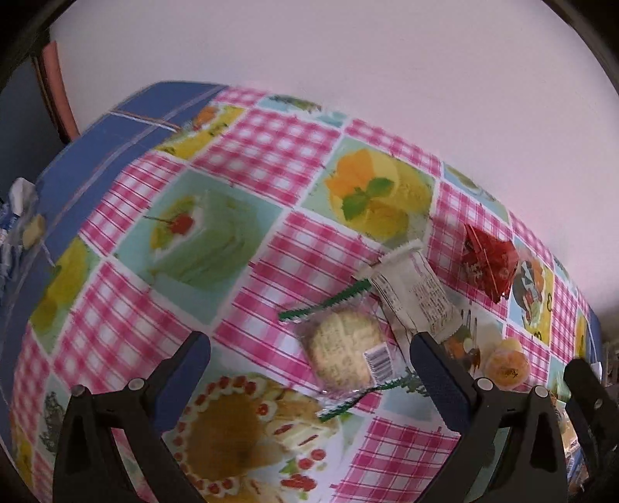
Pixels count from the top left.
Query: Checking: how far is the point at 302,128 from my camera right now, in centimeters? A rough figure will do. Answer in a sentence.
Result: The point at 302,128 sits 24cm from the camera.
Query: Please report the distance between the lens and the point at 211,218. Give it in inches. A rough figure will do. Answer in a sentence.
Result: The point at 211,218 appears at a camera distance of 7in.
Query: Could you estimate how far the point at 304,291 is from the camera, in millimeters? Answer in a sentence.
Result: The camera is separated from the point at 304,291 by 170mm.
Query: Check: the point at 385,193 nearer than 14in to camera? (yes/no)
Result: Yes
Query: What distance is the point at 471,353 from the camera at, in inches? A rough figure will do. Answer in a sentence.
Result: The depth of the point at 471,353 is 6in.
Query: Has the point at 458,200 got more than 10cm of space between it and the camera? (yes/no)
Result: Yes
